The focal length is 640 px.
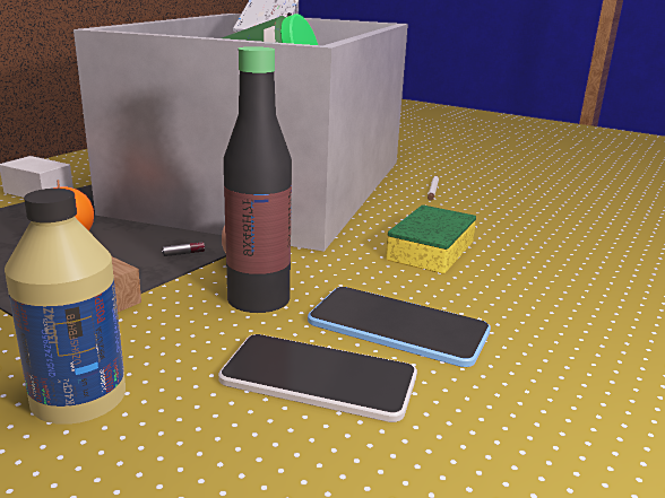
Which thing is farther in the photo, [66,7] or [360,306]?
[66,7]

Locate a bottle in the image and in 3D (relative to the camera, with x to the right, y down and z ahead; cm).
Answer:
(257,192), at (-6.4, -4.8, 54.2)

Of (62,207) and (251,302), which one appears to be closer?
(62,207)

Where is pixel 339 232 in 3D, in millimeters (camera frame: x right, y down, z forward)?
(9, -21, 774)

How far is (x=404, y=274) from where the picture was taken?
0.676m

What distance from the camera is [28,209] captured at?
1.300ft

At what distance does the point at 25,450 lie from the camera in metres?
0.412

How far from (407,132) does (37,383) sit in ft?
3.239

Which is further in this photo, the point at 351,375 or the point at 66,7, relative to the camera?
the point at 66,7

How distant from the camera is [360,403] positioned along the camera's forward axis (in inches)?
17.99

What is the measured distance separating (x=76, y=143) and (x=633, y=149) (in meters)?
1.086

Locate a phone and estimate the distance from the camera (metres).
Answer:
(402,325), 0.561 metres

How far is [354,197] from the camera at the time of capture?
820 mm

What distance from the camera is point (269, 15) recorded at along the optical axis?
89.8 centimetres

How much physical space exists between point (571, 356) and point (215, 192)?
1.370ft

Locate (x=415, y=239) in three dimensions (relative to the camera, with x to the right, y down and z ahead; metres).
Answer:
(0.089, -0.010, 0.681)

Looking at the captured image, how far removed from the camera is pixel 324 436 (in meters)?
0.435

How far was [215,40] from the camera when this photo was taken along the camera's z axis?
66.4 cm

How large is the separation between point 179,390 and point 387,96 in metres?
0.584
